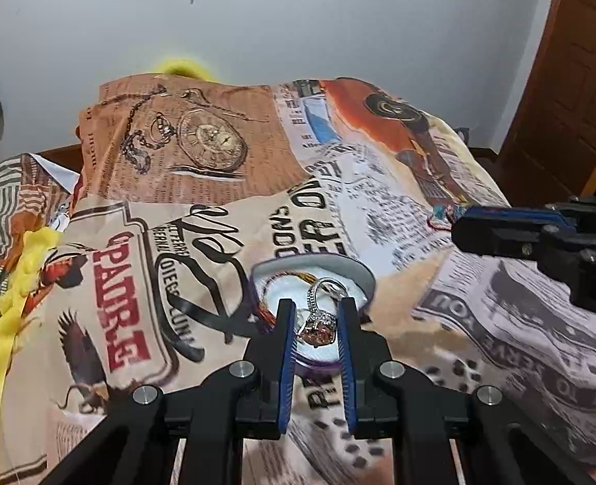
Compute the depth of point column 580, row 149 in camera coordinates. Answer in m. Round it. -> Estimated at 1.23 m.
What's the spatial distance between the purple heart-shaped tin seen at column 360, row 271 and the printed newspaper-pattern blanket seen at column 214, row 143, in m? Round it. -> I get 0.36 m.
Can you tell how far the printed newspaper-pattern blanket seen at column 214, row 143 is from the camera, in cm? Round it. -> The camera is 50 cm from the printed newspaper-pattern blanket seen at column 214, row 143.
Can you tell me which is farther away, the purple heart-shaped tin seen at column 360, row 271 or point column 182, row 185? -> Point column 182, row 185 is the more distant one.
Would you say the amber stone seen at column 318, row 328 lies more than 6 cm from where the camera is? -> yes
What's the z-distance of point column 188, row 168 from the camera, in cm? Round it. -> It's about 45 cm away.
